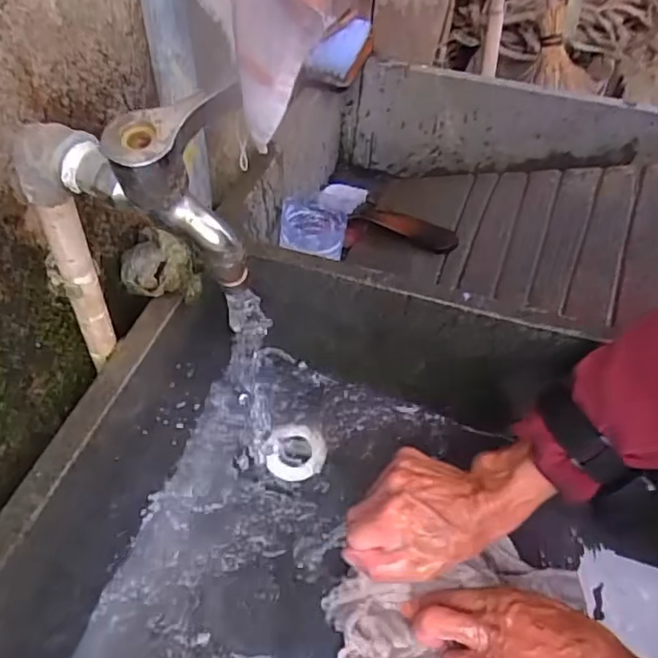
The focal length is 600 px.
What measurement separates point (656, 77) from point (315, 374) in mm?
2380

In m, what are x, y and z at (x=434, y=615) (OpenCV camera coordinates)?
(0.075, 0.204, 0.430)

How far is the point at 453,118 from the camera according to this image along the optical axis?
0.768 m

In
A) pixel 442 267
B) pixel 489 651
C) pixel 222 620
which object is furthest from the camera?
pixel 442 267

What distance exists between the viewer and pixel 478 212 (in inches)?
27.22

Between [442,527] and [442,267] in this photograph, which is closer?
[442,527]

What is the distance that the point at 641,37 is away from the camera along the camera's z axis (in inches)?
77.61

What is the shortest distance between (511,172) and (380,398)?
362 mm

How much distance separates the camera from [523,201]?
692mm

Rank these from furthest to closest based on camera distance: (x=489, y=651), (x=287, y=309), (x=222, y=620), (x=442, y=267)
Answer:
(x=442, y=267)
(x=287, y=309)
(x=222, y=620)
(x=489, y=651)

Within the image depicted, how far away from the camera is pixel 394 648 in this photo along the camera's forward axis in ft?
1.465

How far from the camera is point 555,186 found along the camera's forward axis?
69.5 cm

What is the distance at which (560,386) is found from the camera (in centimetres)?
43.7

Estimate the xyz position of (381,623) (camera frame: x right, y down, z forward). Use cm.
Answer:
(4.0, 22.4, 45.7)

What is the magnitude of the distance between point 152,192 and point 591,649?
36.9 cm

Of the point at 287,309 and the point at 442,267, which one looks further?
the point at 442,267

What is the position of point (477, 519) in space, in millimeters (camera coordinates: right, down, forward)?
(104, 133, 421)

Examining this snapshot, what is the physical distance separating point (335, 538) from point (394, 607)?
69 mm

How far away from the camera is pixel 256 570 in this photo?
48.9 cm

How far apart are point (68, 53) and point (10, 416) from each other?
0.221 m

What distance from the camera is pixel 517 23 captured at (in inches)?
78.10

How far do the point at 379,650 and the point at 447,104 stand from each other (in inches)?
24.25

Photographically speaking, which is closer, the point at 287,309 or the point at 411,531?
the point at 411,531
